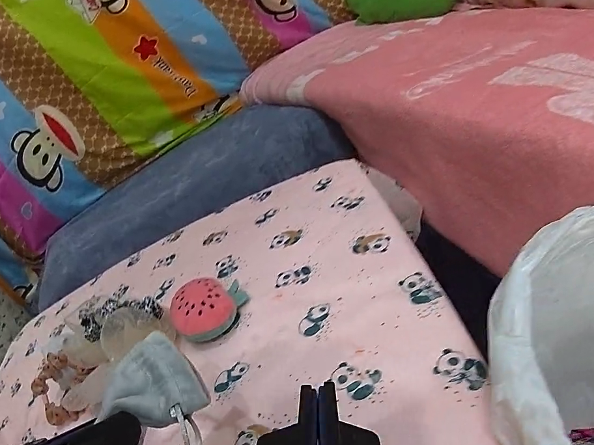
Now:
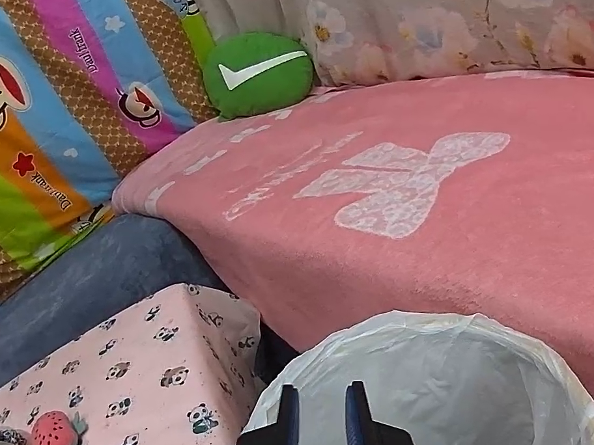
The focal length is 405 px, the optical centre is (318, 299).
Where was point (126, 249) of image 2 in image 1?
[266, 133]
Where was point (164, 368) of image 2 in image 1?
[354, 235]
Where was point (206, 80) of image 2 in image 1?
out of view
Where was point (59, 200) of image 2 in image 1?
[183, 86]
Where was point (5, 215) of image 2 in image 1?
[122, 98]
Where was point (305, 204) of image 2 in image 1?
[505, 91]
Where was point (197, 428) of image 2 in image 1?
[416, 298]
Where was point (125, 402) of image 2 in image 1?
[303, 270]
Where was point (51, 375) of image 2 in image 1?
[188, 247]
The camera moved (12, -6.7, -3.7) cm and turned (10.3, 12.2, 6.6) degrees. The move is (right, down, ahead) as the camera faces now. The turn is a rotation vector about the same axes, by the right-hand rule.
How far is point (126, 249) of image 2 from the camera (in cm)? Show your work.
Same point in image 1: (266, 133)
Lens distortion: too large to triangulate
Depth by eye ≈ 82.3 cm
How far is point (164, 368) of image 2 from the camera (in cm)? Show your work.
Same point in image 1: (354, 235)
Lens distortion: too large to triangulate
Depth by eye ≈ 42.4 cm
